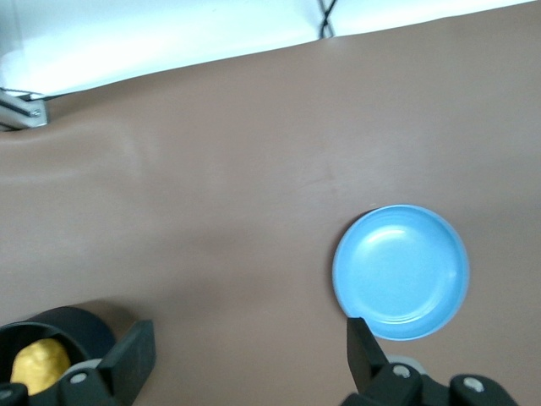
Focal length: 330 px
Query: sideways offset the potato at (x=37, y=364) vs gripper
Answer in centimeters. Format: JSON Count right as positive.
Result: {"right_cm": -30.3}
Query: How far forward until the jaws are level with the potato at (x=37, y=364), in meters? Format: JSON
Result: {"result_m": 0.255}
